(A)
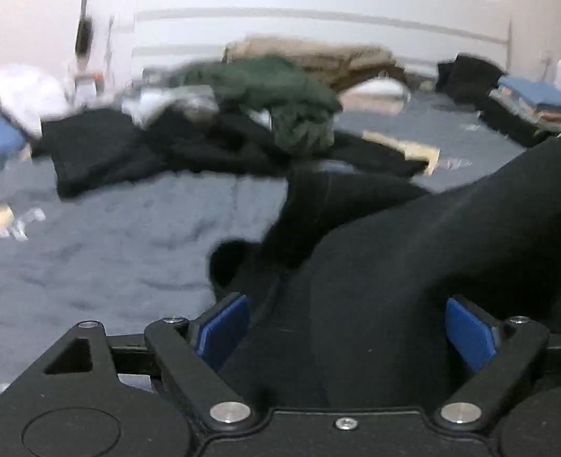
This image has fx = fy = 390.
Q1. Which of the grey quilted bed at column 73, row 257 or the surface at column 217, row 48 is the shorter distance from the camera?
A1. The grey quilted bed at column 73, row 257 is nearer.

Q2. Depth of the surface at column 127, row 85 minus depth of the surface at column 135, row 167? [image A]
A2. 103.9 cm farther.

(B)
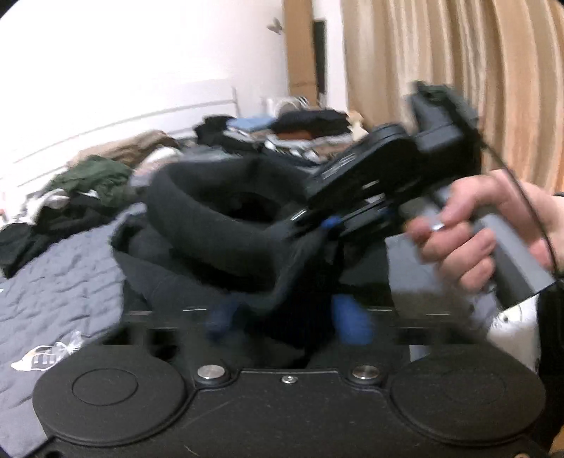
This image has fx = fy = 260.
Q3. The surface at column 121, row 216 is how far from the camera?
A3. Somewhere near 61.9 cm.

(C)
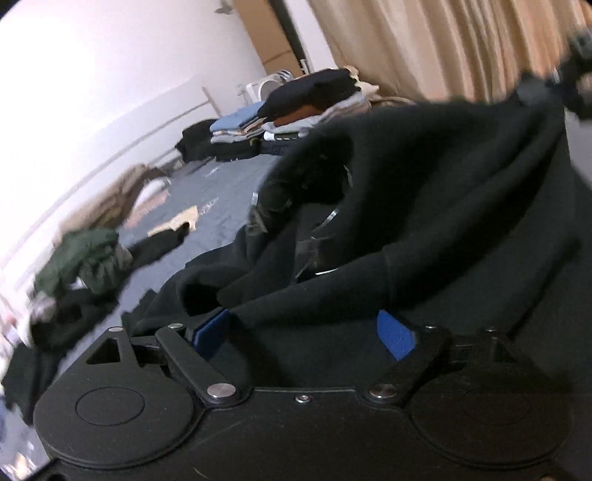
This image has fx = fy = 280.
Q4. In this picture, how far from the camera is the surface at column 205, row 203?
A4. Its depth is about 73.5 cm.

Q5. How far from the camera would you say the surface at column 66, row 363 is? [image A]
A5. Depth: 8.5 cm.

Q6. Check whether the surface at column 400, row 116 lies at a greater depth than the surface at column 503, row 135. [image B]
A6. yep

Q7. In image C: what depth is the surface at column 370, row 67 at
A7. That's 125.6 cm.

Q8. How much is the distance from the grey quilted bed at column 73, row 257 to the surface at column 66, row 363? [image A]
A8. Around 33.4 cm.

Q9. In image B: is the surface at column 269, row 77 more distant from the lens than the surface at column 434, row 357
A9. yep

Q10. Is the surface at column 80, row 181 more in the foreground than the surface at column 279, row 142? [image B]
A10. yep

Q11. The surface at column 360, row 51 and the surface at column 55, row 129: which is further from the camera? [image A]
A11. That's the surface at column 360, row 51.

